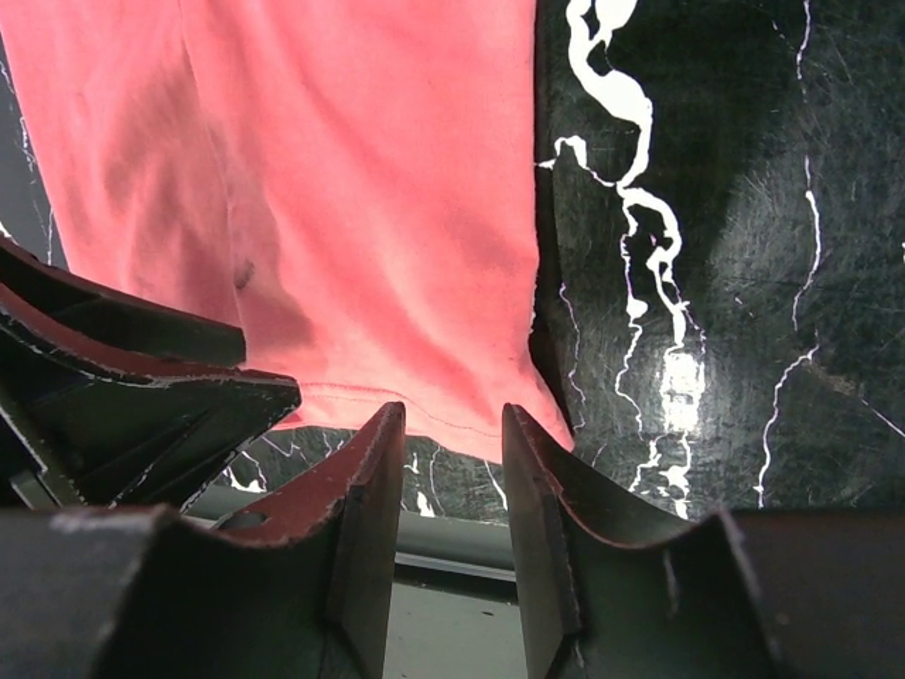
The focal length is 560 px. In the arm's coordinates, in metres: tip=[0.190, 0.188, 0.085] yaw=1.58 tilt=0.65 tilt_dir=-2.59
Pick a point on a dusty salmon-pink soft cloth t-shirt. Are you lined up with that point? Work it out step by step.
Dusty salmon-pink soft cloth t-shirt: at (303, 173)
Where the gripper would land if lowered vertically: (513, 350)
Gap right in the picture: about -0.085 m
Gap up in the picture: about 0.062 m
Picture right, in the arm's axes = (cos(yaw), sin(yaw)) = (cos(1.58), sin(1.58)) = (-0.009, 1.000)
Picture up, in the arm's axes = (-sin(yaw), cos(yaw)) = (-1.000, -0.009)
Move = gap right * picture right + gap up * picture up = -0.085 * (-0.009, 1.000) + 0.062 * (-1.000, -0.009) = (-0.061, -0.086) m
Goal = tip + move = (0.190, 0.188) + (-0.061, -0.086) = (0.129, 0.102) m
Distance to move = sqrt((-0.061)^2 + (-0.086)^2) = 0.105 m
Lined up (within 0.02 m)? 0.105 >= 0.02, so no
